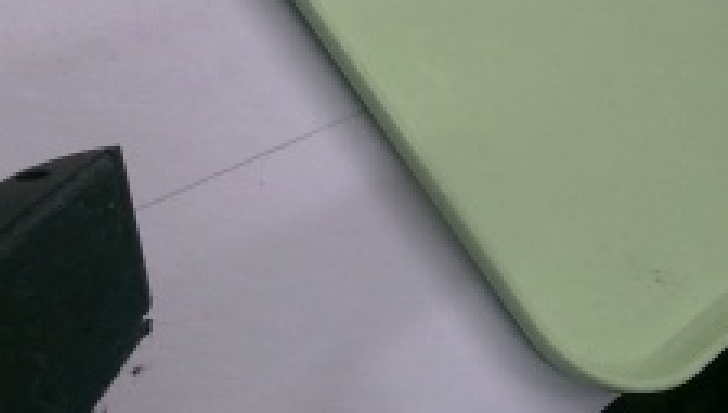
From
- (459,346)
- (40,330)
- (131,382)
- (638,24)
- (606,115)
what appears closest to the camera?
(40,330)

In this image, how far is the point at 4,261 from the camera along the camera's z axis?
0.217 feet

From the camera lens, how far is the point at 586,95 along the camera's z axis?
223mm

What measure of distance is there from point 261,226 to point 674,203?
0.418ft

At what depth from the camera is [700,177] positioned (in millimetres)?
221

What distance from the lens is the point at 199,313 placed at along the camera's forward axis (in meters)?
0.169

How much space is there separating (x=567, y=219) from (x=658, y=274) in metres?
0.032

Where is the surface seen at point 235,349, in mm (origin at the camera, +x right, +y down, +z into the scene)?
(-29, 34, 167)

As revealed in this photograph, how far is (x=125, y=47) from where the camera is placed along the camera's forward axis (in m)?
0.197

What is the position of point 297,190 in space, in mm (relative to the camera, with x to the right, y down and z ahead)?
(-17, -4, 190)

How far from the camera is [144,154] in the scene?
7.24 inches

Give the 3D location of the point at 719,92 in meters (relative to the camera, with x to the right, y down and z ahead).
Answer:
(0.127, -0.041, 0.240)

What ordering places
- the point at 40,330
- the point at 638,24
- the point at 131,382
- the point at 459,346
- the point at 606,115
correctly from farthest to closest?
1. the point at 638,24
2. the point at 606,115
3. the point at 459,346
4. the point at 131,382
5. the point at 40,330

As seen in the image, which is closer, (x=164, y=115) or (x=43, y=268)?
(x=43, y=268)

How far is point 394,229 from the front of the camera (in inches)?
7.54

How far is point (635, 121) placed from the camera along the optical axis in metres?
0.224

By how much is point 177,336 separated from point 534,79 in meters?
0.132

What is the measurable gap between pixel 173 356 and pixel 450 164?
3.52 inches

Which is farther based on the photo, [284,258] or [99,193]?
[284,258]

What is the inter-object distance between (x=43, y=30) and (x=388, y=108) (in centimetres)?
9.1

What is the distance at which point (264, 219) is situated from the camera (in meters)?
0.183

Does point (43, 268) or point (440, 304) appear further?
point (440, 304)

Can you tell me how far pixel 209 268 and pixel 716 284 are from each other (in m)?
0.148
